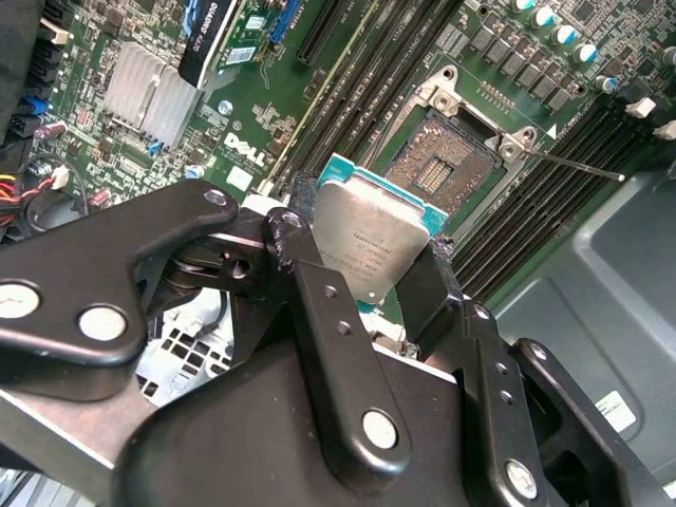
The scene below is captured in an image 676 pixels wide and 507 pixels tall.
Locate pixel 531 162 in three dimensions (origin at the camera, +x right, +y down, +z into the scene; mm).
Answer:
(111, -51, 235)

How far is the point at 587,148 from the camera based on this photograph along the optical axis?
228mm

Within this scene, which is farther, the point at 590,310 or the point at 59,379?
the point at 590,310

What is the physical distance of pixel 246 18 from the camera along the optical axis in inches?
6.35

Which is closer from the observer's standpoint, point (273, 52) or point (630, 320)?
point (630, 320)

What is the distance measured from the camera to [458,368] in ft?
0.32

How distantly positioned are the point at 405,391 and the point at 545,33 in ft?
0.67

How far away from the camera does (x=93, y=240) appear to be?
73mm

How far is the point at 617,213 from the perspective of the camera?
0.24 m

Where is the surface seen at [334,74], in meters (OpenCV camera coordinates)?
(-0.001, -0.094, 0.222)

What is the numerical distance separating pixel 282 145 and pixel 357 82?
0.181 feet

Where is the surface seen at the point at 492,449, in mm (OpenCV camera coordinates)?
(26, 33, 69)

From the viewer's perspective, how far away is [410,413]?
7.7 cm

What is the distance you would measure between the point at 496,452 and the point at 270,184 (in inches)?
8.18

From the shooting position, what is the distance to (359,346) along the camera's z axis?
7.5 centimetres

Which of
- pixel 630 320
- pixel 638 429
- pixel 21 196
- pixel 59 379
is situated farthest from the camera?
pixel 21 196

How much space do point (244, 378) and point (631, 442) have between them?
0.17 metres

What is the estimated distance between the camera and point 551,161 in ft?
0.69

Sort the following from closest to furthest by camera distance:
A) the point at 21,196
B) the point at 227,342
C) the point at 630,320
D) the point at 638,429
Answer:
the point at 638,429 → the point at 630,320 → the point at 21,196 → the point at 227,342

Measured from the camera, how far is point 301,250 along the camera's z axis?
0.10 metres

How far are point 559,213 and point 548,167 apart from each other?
0.03m

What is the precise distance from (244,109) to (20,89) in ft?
0.37
